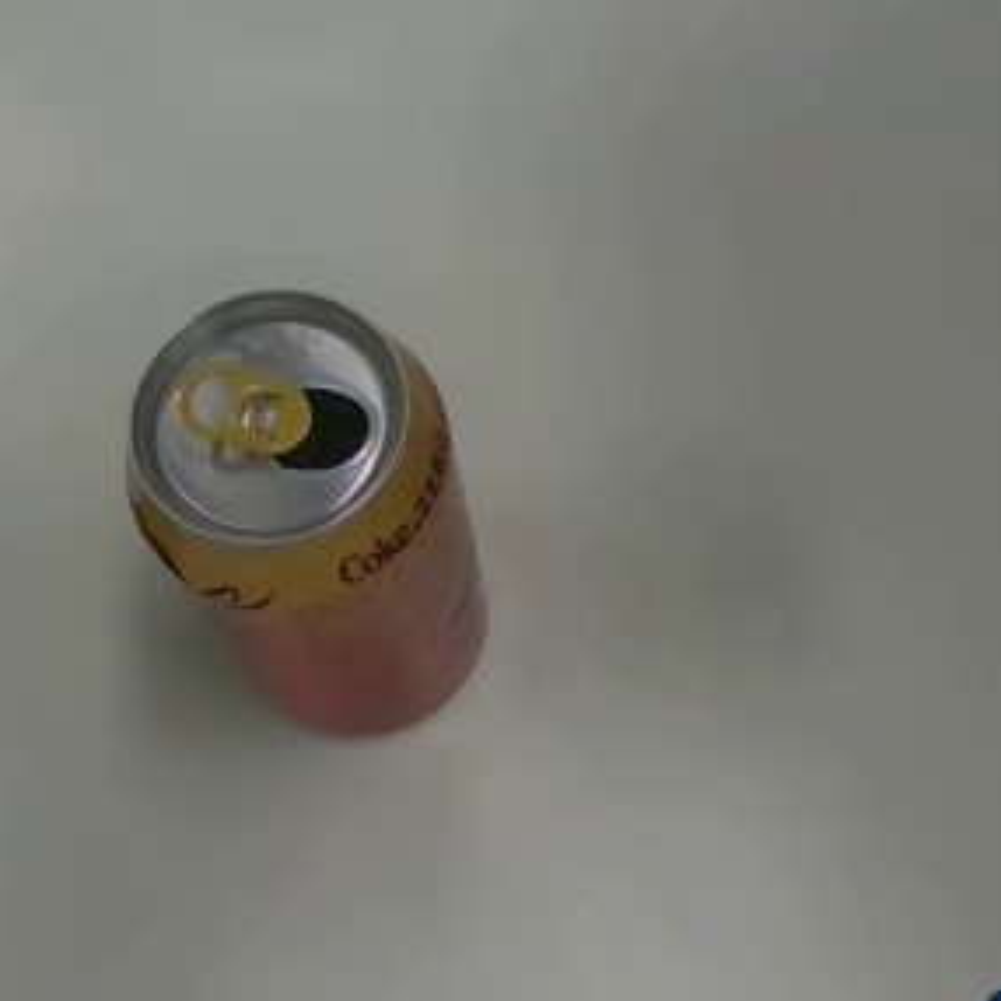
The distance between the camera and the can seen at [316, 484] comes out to twenty-six centimetres.
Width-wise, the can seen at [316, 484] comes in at six centimetres.
